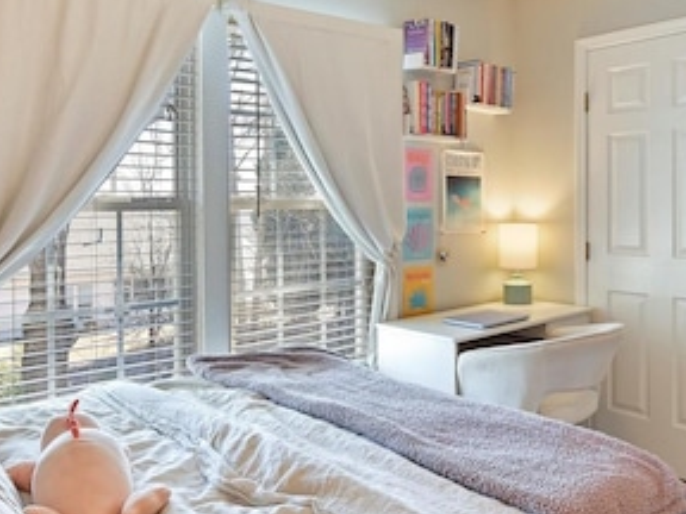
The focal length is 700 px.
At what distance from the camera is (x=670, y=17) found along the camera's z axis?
3.15 meters

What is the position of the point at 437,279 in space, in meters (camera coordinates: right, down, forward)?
(0.49, 0.11, 3.58)

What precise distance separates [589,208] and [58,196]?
2509 millimetres

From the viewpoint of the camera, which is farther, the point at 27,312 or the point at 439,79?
the point at 439,79

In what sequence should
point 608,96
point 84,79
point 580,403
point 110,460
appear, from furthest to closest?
point 608,96, point 580,403, point 84,79, point 110,460

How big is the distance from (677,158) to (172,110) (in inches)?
89.3

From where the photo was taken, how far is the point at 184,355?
2861 millimetres

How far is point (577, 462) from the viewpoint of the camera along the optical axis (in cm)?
159

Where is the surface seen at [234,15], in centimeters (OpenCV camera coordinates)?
(-42, -96, 276)

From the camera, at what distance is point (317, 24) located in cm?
294

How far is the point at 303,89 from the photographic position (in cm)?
293

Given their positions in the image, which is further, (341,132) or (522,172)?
(522,172)

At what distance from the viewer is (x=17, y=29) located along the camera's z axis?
226 centimetres

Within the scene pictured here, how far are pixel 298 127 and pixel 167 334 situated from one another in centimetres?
99

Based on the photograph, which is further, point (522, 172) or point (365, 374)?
point (522, 172)

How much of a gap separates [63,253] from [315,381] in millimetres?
1023

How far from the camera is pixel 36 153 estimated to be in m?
2.33

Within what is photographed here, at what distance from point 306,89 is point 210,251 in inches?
30.7

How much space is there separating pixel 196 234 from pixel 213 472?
133 centimetres

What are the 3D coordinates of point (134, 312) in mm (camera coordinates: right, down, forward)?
(-776, 202, 2718)

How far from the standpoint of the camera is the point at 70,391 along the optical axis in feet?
8.41

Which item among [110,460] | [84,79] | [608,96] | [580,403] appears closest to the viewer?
[110,460]

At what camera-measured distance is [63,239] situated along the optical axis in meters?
2.54
